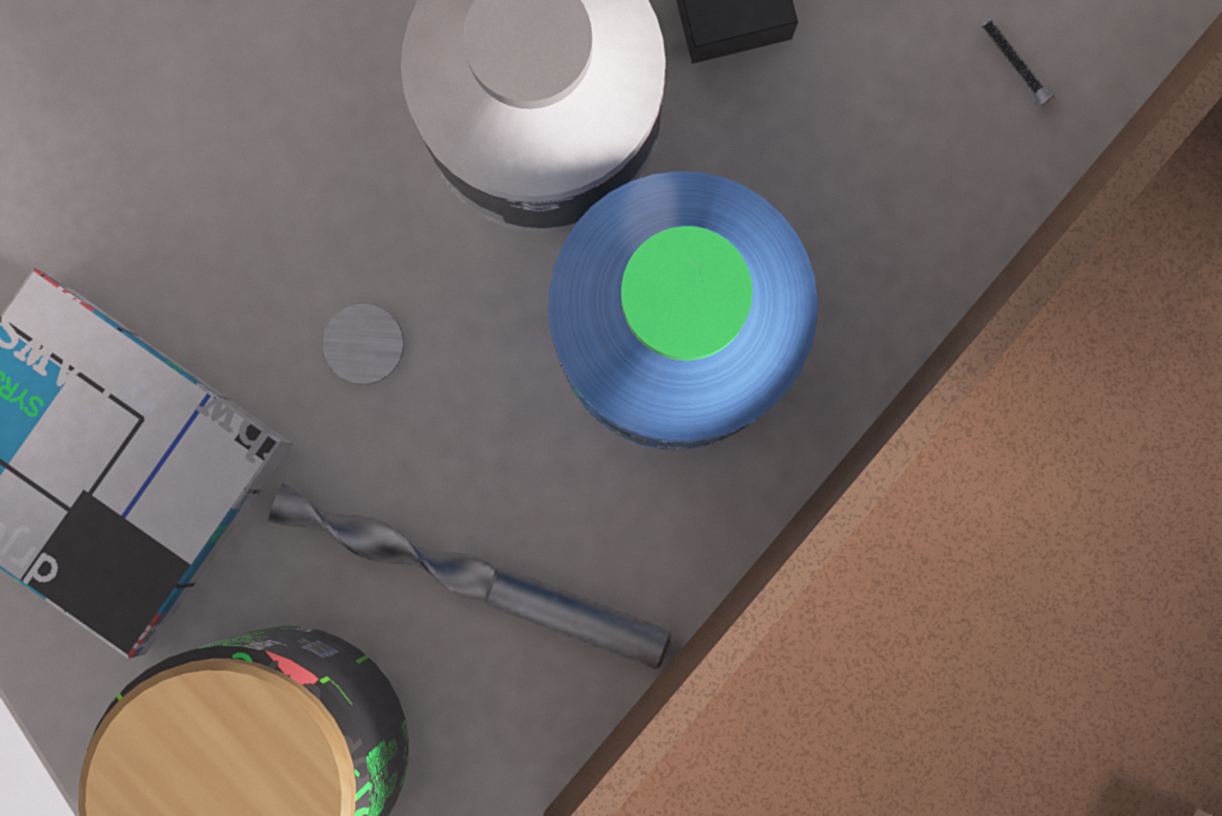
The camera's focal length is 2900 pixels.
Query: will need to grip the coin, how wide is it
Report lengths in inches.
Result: 0.9 inches
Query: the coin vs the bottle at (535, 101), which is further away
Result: the coin
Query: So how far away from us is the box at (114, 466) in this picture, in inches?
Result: 30.4 inches
